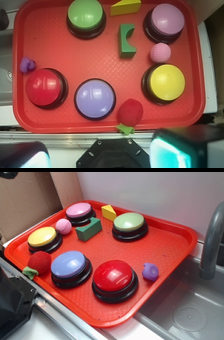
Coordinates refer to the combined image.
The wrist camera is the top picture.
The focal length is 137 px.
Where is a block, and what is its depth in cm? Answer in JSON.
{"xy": [127, 40], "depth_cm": 29.8}
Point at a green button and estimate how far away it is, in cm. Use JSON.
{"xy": [85, 14], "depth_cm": 26.8}
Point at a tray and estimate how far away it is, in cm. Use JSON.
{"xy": [60, 53], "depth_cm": 29.7}
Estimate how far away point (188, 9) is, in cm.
29.3
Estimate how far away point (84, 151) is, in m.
0.29
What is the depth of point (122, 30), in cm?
27.3
